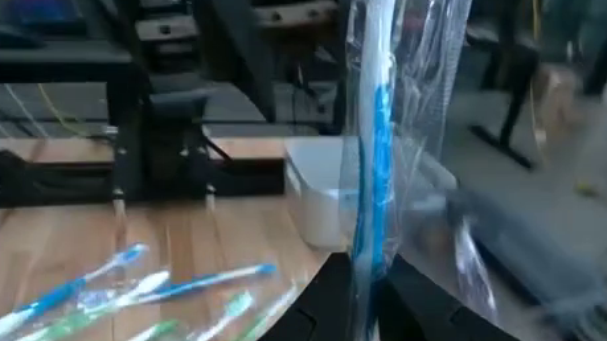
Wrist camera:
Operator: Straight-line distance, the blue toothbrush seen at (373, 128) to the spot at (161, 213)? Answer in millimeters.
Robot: 473mm
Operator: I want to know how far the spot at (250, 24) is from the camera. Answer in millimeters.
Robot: 213mm
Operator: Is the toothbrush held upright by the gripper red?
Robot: No, the toothbrush held by the gripper is blue and white.
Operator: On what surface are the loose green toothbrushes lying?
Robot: The green toothbrushes are lying on a wooden tabletop.
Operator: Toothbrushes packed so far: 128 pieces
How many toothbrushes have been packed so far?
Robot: 128 pieces
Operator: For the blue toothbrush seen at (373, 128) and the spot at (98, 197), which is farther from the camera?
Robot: the spot at (98, 197)
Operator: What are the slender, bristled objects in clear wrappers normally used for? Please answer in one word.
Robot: Brushing
